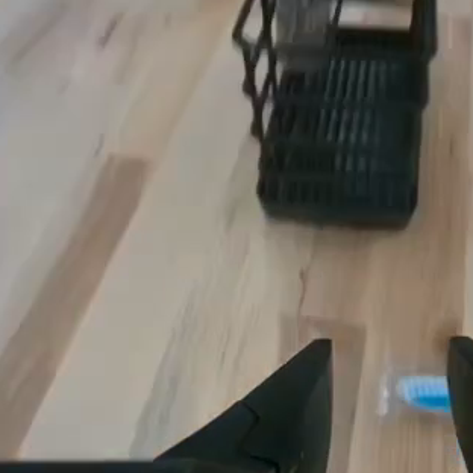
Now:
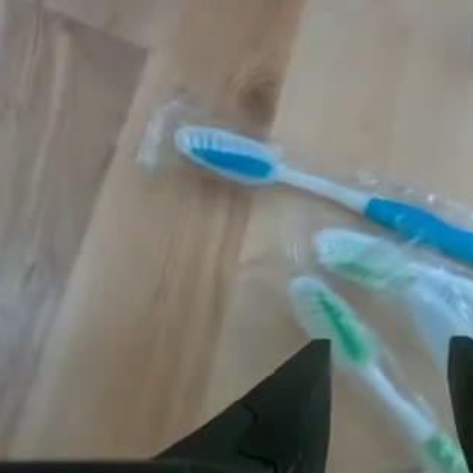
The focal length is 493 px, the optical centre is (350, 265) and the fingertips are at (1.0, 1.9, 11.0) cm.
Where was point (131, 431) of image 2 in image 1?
out of view
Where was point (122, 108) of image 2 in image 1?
[355, 375]
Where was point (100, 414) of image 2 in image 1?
out of view
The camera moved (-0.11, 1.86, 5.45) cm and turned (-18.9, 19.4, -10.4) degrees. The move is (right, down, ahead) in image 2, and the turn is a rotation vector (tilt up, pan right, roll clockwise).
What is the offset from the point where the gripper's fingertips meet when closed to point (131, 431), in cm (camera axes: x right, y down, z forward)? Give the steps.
Match in image 1: out of view, so can't triangulate
Estimated depth ≈ 13.3 cm
Right of the camera = (x - centre x) * depth / focal length = (131 - 350) * 13.3 / 493 = -5.9 cm
Down from the camera = (y - centre y) * depth / focal length = (431 - 265) * 13.3 / 493 = 4.5 cm
Offset = (right, down, depth) - fingertips = (-5.9, 4.5, 13.3) - (1.0, 1.9, 11.0) = (-6.9, 2.6, 2.3) cm
Between the fingers? no
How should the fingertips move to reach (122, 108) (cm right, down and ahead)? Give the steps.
Match in image 1: (355, 375)
Lens distortion: small
Corrected for the turn = (355, 375) rotated by (18.9, -19.4, 10.4) degrees = (177, 194)
Disparity in y = 194 - 108 = 86 px
Pixels from centre = 194 - 265 = -71 px
Depth = (focal length * move down - pixels from centre * move ahead) / disparity = (493 * 1.86 - (-71) * 5.45) / 86 = (916.98 - (-386.95)) / 86 = 1303.93 / 86 = 15.2 cm
Right of the camera = (x - centre x) * depth / focal length = (122 - 350) * 15.2 / 493 = -7.0 cm
Down from the camera = (y - centre y) * depth / focal length = (108 - 265) * 15.2 / 493 = -4.8 cm
Offset = (right, down, depth) - fingertips = (-7.0, -4.8, 15.2) - (1.0, 1.9, 11.0) = (-8.0, -6.7, 4.2) cm
Between the fingers? no
